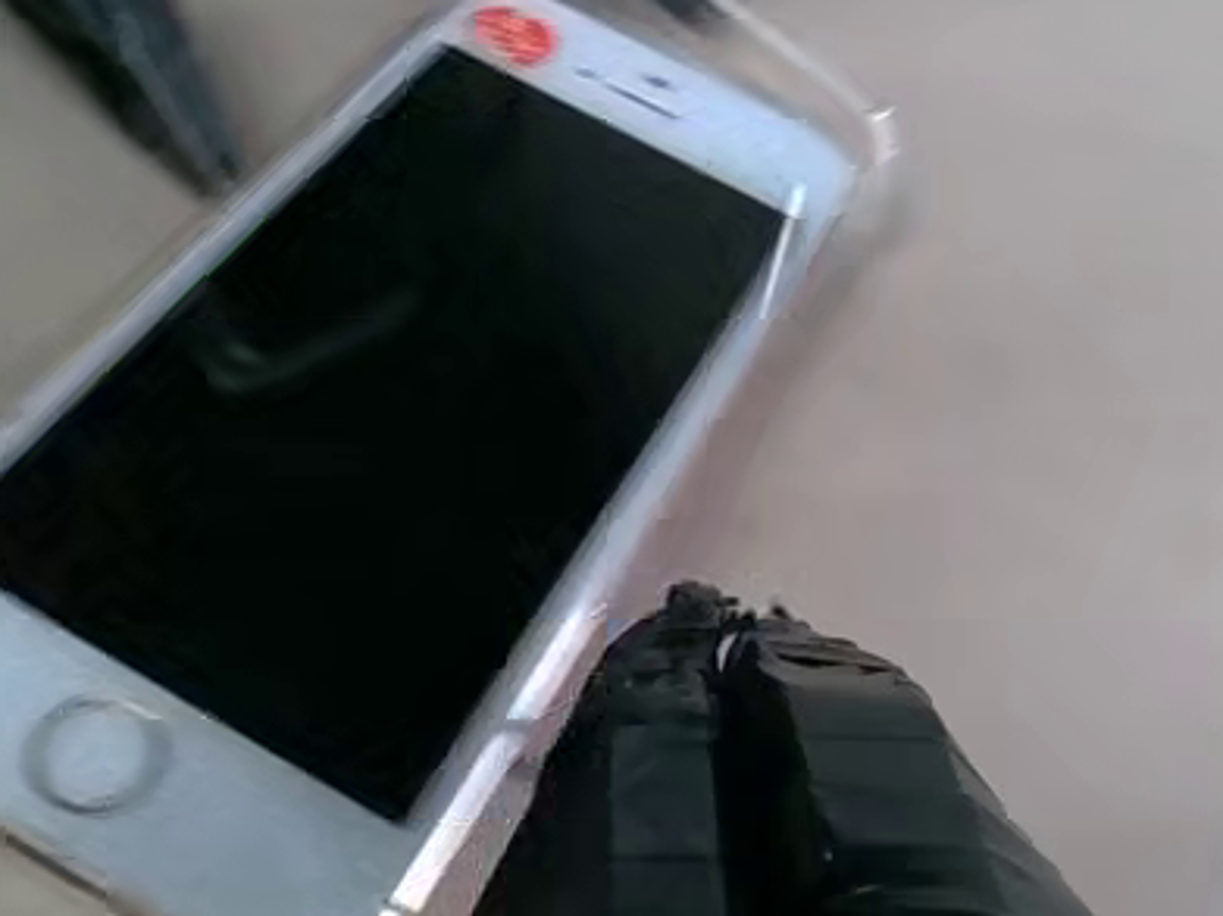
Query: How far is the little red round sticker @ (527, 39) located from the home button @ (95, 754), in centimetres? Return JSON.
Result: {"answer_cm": 10.4}
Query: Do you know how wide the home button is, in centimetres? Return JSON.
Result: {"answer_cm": 1.3}
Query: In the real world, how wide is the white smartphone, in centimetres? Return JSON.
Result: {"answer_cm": 6.0}
